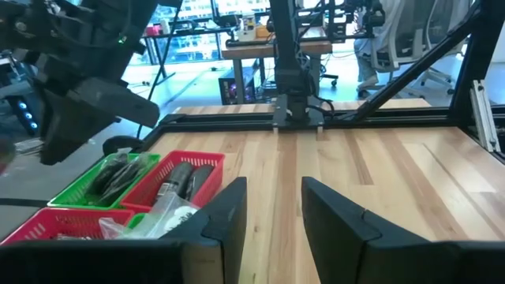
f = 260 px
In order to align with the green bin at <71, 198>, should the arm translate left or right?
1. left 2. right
1. left
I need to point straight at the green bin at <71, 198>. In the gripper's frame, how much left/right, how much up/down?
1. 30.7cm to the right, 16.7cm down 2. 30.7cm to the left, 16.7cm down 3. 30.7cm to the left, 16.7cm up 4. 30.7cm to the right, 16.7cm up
2. 30.7cm to the left, 16.7cm down
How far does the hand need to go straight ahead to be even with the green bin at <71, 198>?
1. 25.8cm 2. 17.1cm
1. 25.8cm
